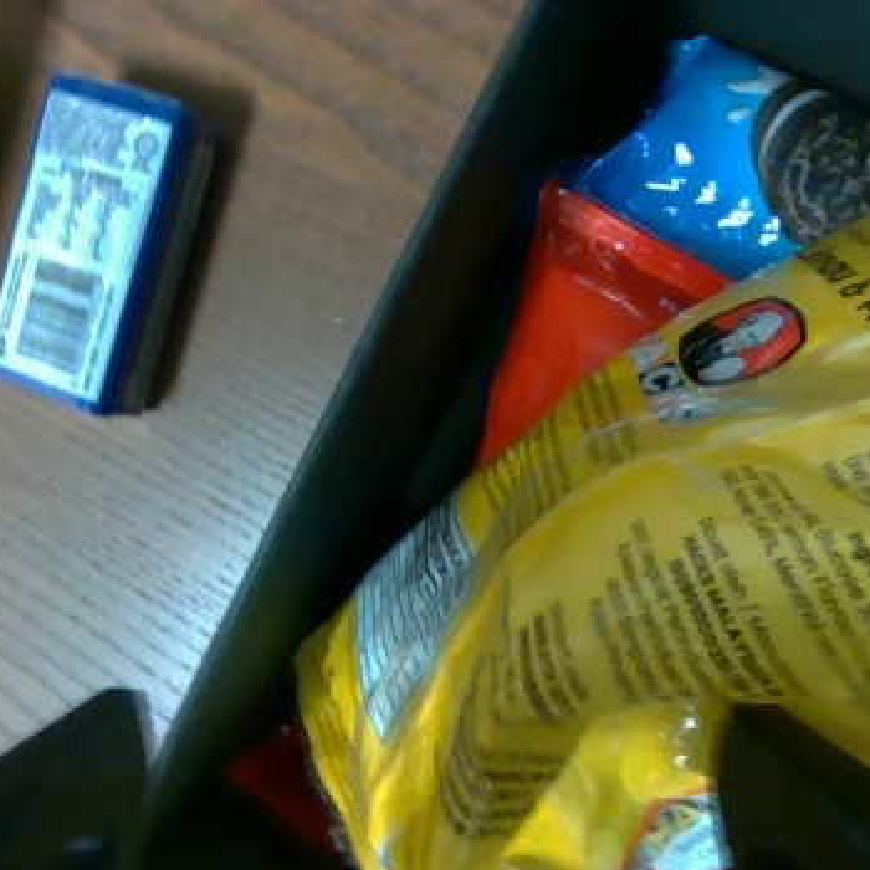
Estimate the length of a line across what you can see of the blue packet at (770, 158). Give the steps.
Physical span ~ 3.3 cm
Endpoints: (710, 265), (811, 88)
Span in the image = sqrt((811 - 710)**2 + (265 - 88)**2) = 204 px
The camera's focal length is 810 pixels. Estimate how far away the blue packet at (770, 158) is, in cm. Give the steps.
Depth = focal length * physical span / span in the image = 810 * 3.3 / 204 = 13.1 cm
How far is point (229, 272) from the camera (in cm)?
20.7
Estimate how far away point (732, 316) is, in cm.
10.8
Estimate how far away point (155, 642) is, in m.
0.218
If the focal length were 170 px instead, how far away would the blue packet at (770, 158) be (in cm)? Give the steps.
Depth = focal length * physical span / span in the image = 170 * 3.3 / 204 = 2.8 cm
